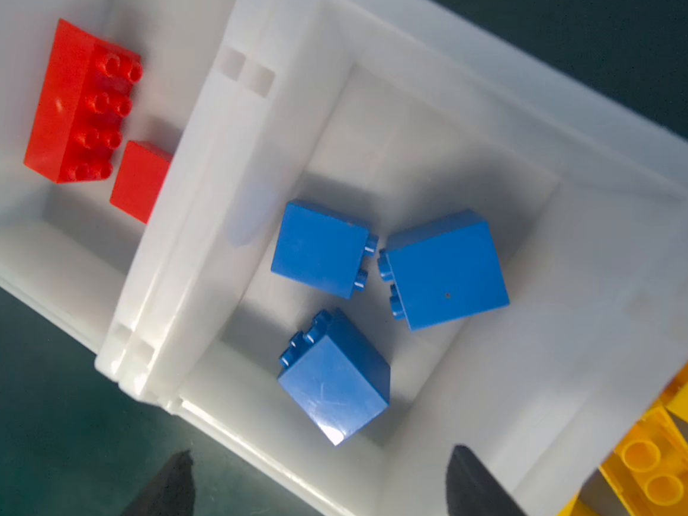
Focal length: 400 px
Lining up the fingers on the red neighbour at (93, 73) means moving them 96 mm left and 78 mm up.
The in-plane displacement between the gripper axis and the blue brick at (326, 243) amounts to 8 mm right and 16 mm up.
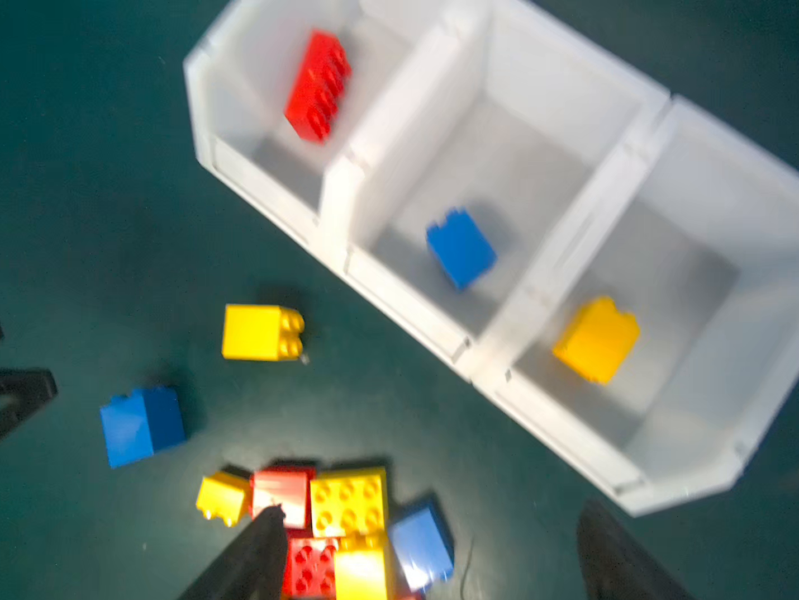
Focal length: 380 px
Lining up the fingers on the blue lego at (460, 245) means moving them 26 mm right and 19 mm up.
